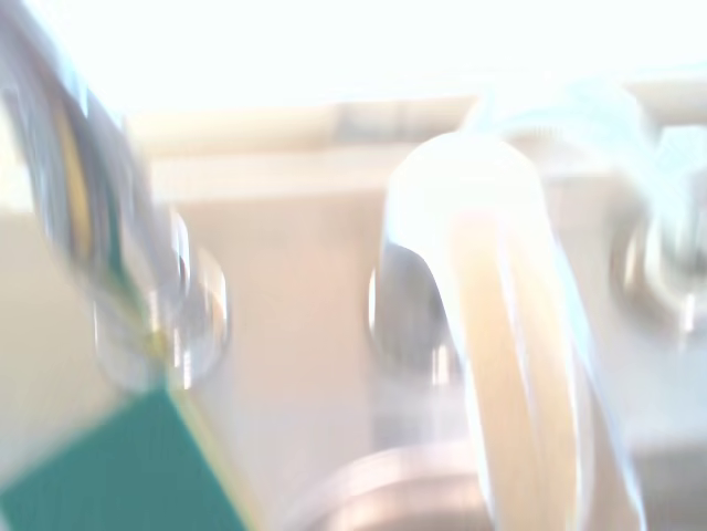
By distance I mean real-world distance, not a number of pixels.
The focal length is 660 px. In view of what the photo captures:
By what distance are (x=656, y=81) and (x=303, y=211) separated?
0.902 ft

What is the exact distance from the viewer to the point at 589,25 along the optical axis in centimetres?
47.7

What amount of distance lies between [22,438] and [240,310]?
143 mm

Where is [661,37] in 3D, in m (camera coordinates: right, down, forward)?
(0.216, -0.168, 0.483)

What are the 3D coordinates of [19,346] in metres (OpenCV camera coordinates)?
(-0.209, 0.047, 0.406)

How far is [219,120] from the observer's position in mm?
455

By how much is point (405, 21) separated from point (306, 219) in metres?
0.16

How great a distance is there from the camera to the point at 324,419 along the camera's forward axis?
40.0cm

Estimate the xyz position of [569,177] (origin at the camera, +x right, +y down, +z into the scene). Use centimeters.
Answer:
(14.6, -6.5, 47.1)

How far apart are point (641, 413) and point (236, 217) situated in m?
0.29

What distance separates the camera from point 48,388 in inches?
15.67

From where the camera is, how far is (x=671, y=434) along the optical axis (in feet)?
1.34

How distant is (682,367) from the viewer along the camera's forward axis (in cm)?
42.6

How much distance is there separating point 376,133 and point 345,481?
237mm

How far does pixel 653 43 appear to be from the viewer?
18.95 inches

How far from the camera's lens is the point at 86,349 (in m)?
0.41

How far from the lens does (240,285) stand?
0.43 m

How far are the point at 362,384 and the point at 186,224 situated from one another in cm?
15.9
